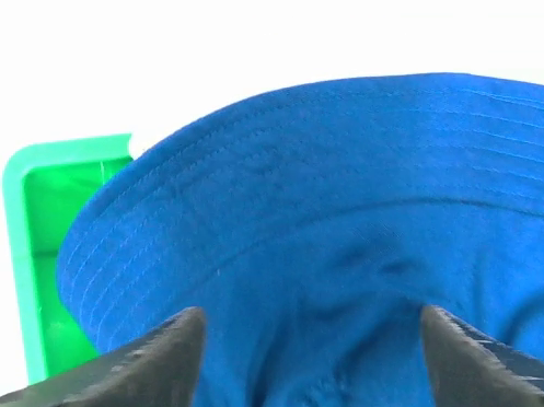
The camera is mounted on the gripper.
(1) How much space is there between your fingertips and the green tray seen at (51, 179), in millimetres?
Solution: 145 millimeters.
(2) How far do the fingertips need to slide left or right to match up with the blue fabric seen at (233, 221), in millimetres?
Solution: 30 millimeters to the left.
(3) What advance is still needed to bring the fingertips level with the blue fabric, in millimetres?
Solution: 35 millimeters.
